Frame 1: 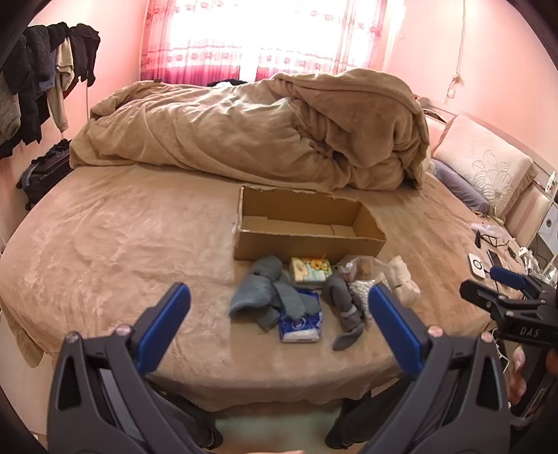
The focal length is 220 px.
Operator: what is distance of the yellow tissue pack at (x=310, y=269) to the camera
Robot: About 12.7 inches from the camera.
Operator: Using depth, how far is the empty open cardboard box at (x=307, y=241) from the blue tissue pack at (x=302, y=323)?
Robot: Close to 4.7 inches.
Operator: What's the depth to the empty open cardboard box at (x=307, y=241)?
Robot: Maybe 12.4 inches.
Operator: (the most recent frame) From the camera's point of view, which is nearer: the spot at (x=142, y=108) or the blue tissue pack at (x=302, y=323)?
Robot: The blue tissue pack at (x=302, y=323) is closest.
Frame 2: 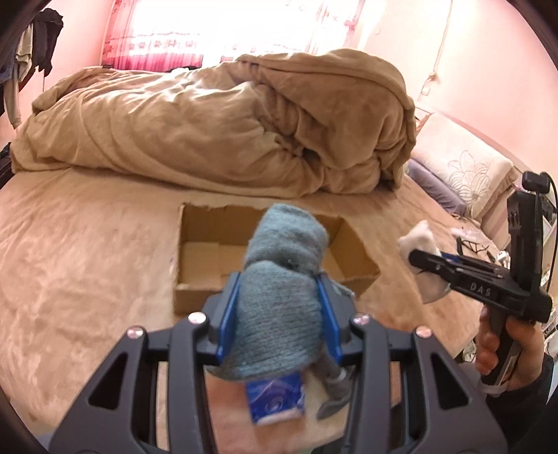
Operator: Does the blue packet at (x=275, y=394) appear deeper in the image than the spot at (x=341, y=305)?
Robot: Yes.
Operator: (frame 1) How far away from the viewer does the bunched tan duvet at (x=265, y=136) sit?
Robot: Depth: 19.3 inches.
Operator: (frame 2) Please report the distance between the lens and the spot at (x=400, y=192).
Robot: The depth is 31.0 inches.
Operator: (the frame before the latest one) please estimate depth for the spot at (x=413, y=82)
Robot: The camera is 64.3 inches from the spot at (x=413, y=82).
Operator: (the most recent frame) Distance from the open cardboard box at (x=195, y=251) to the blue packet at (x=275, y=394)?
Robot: Roughly 8.1 inches in a straight line.
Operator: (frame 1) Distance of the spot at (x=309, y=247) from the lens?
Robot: Approximately 12.8 inches.
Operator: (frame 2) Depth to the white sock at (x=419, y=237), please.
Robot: The camera is 7.7 inches from the white sock at (x=419, y=237).
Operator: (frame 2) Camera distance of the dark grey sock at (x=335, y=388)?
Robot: 7.1 inches or so.
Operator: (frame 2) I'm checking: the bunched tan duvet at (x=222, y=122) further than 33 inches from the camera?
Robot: No.
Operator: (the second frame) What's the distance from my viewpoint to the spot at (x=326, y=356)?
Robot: 7.4 inches.
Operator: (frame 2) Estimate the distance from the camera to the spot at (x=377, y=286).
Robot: Roughly 13.3 inches from the viewpoint.
